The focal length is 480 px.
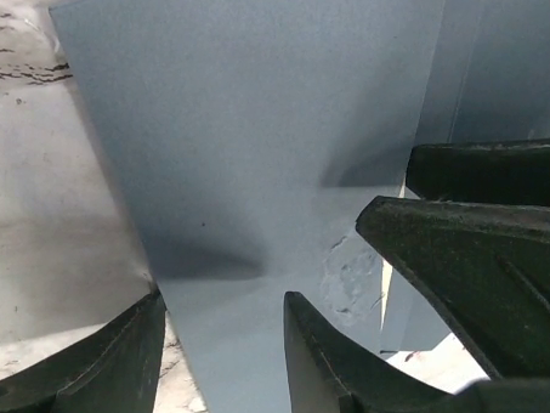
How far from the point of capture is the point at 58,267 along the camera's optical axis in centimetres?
12.0

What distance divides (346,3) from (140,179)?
0.065 metres

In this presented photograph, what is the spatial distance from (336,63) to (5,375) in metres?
0.130

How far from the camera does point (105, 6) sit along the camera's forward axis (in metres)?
0.091

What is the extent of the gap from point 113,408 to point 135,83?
0.067 meters

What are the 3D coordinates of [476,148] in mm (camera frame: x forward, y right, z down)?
(149, 61, -17)

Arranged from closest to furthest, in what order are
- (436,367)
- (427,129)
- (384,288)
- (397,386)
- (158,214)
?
(397,386), (158,214), (427,129), (384,288), (436,367)

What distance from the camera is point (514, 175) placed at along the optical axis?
14.7 cm

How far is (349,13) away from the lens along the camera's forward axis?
120 millimetres

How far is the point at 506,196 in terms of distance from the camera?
0.495 ft

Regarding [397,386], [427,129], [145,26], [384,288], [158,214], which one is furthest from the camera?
[384,288]

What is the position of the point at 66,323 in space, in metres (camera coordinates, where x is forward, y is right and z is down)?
(0.133, -0.061, 0.034)

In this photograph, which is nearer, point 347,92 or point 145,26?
point 145,26

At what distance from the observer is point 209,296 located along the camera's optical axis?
6.16 inches

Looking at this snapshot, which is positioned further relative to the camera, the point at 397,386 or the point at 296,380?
the point at 296,380

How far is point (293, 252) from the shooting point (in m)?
0.164

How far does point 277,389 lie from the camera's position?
225 millimetres

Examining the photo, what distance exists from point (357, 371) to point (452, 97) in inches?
4.16

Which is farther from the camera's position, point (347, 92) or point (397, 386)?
point (347, 92)

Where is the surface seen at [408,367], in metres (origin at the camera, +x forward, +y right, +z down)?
(0.298, 0.084, 0.101)

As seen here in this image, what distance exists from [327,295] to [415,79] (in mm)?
90

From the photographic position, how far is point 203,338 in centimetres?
17.0

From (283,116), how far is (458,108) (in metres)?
0.068
